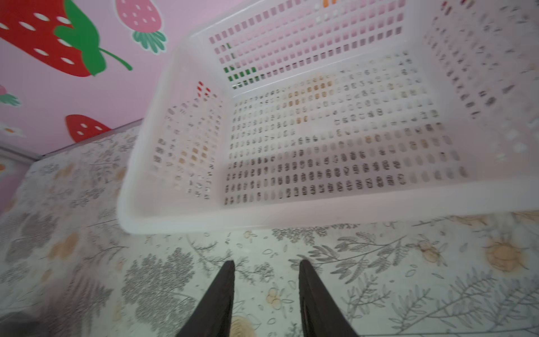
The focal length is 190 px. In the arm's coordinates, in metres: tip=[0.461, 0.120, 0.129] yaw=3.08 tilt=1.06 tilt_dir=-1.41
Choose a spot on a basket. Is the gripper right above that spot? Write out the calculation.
Basket: at (328, 111)
Where the gripper would land: (307, 278)
Offset right in the image ≈ 0.053 m
Offset up in the image ≈ 0.180 m
Image right, in the arm's axes = (cos(yaw), sin(yaw)) = (cos(3.08), sin(3.08)) = (-0.998, 0.062)
Image up, in the arm's axes = (-sin(yaw), cos(yaw)) = (-0.062, -0.998)
Move = offset right · image right + offset up · image up = 0.053 · (-0.998, 0.062) + 0.180 · (-0.062, -0.998) = (-0.064, -0.176) m
Target = tip + move = (0.461, 0.120) + (-0.064, -0.176) = (0.397, -0.056) m
Length of the move = √((-0.064)² + (-0.176)²) = 0.187 m
Lined up (within 0.02 m)? 0.187 ≥ 0.02, so no
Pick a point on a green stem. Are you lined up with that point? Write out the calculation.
Green stem: at (126, 65)
Where the gripper would land: (307, 278)
Offset right in the image ≈ -0.282 m
Offset up in the image ≈ 0.333 m
Image right, in the arm's axes = (cos(yaw), sin(yaw)) = (cos(3.08), sin(3.08)) = (-0.998, 0.062)
Image up, in the arm's axes = (-sin(yaw), cos(yaw)) = (-0.062, -0.998)
Move = offset right · image right + offset up · image up = -0.282 · (-0.998, 0.062) + 0.333 · (-0.062, -0.998) = (0.261, -0.350) m
Target = tip + move = (0.461, 0.120) + (0.261, -0.350) = (0.722, -0.230) m
Length of the move = √(0.261² + (-0.350)²) = 0.437 m
Lined up (within 0.02 m)? 0.437 ≥ 0.02, so no
